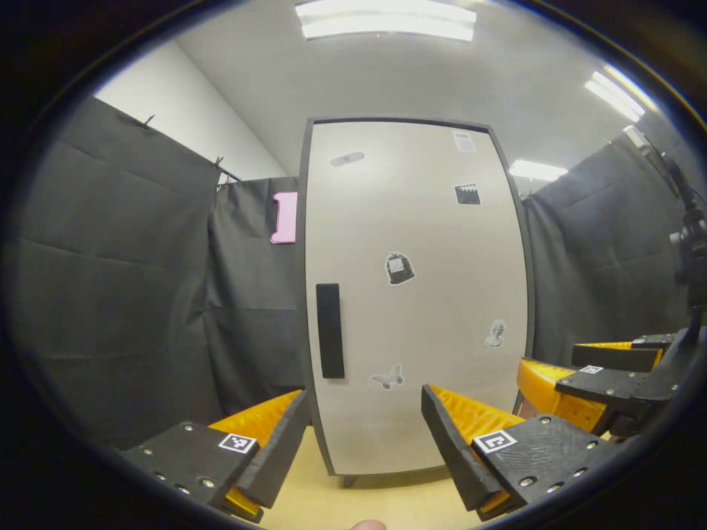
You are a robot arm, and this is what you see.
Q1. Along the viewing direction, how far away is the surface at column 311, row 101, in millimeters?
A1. 1767 mm

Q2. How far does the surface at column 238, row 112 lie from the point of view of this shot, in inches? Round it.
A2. 70 in

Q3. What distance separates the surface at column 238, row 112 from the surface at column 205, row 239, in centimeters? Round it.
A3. 190 cm

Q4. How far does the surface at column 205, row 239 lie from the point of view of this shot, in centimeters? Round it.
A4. 107 cm

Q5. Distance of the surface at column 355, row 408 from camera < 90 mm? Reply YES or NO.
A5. NO

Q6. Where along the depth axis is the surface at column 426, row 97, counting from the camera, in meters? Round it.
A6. 1.61 m

